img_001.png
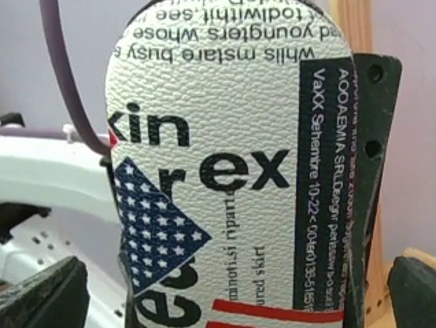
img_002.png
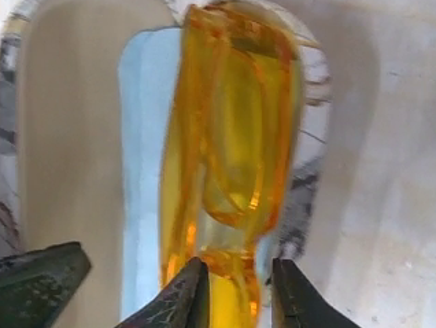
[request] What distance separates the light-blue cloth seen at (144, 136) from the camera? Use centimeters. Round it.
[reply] approximately 18cm
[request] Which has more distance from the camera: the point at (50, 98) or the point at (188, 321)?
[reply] the point at (50, 98)
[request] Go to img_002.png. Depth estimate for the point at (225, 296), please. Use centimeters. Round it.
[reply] approximately 16cm
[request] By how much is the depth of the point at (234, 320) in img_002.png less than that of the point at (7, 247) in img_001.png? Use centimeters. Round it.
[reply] 33cm
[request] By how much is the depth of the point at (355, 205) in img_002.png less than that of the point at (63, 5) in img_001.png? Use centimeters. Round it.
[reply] 51cm
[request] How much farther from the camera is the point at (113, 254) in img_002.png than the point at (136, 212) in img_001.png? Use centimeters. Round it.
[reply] 5cm
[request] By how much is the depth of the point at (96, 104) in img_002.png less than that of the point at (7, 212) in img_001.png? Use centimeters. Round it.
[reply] 34cm
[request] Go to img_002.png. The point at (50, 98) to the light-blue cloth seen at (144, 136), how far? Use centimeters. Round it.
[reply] approximately 4cm
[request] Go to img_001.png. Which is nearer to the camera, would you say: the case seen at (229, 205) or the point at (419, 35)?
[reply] the case seen at (229, 205)
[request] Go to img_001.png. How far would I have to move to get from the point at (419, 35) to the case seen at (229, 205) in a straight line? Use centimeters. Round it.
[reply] approximately 61cm
